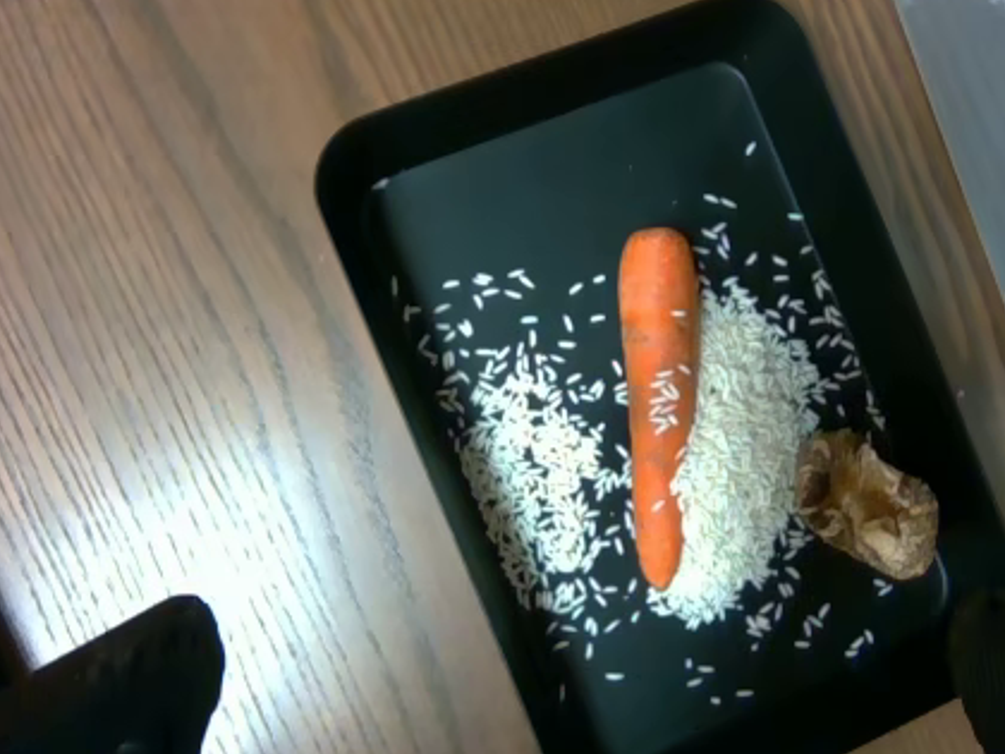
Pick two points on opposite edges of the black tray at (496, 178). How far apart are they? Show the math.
Actual size ≈ 19.7 cm
Opposite edges: (443, 502), (914, 310)
Apparent size = √((914 - 443)² + (502 - 310)²) = 509 px
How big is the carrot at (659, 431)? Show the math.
Actual size ≈ 13.8 cm
Opposite edges: (659, 228), (659, 587)
Apparent size = 587 - 228 = 359 px
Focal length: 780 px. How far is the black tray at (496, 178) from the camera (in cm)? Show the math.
Distance from the camera = focal length · actual size / apparent size = 780 · 19.7 / 509 = 30.2 cm
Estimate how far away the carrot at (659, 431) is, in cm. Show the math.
Distance from the camera = focal length · actual size / apparent size = 780 · 13.8 / 359 = 30.0 cm
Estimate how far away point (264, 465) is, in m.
0.295
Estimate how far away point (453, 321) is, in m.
0.304
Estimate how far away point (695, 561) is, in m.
0.303
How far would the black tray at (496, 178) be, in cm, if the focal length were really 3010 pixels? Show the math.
Distance from the camera = focal length · actual size / apparent size = 3010 · 19.7 / 509 = 116.5 cm
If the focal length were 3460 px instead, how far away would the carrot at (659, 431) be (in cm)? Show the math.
Distance from the camera = focal length · actual size / apparent size = 3460 · 13.8 / 359 = 133.0 cm
